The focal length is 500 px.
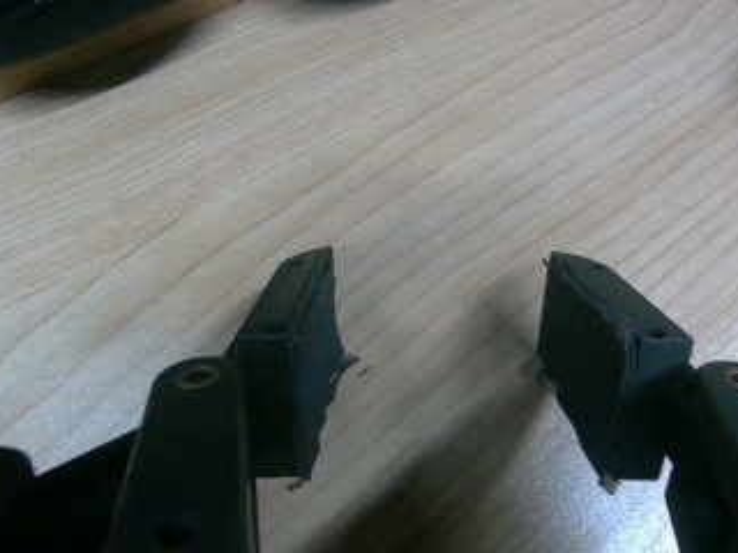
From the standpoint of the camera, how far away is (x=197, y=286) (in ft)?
0.379

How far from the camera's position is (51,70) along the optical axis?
0.141 m

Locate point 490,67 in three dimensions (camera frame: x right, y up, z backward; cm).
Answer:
(3.6, 6.1, -14.5)

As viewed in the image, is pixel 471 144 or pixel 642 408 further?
pixel 471 144

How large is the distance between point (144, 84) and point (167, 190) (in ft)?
0.124

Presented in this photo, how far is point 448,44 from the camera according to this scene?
14.9 centimetres

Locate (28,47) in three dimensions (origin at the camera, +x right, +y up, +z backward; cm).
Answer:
(-7.6, 5.1, -11.5)

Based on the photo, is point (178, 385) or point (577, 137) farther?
point (577, 137)

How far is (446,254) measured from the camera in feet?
0.389

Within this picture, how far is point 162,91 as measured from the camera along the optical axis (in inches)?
5.56

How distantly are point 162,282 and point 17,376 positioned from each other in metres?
0.034

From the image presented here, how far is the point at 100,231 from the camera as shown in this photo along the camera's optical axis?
12.2cm

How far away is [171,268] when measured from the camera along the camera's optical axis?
118 mm

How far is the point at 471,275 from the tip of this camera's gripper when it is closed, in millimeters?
12

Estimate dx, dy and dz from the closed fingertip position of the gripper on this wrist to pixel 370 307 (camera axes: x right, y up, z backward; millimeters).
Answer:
(-15, 1, 0)

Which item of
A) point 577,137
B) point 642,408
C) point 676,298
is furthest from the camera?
point 577,137

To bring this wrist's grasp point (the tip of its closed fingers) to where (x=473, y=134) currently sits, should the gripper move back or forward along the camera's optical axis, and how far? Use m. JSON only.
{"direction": "forward", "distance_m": 0.022}

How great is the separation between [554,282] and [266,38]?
11.6cm

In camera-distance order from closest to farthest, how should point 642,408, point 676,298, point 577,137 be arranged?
point 642,408, point 676,298, point 577,137

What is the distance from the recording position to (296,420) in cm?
7.2

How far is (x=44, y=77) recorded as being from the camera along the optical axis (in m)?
0.141

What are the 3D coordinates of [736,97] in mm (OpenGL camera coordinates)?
(108, 53, -141)

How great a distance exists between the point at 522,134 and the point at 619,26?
5.9cm

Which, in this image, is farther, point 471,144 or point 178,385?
point 471,144

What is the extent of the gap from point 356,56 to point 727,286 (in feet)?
0.382

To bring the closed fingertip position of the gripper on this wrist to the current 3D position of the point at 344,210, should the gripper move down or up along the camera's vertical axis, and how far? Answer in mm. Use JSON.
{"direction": "up", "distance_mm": 24}

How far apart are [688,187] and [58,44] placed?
158 mm
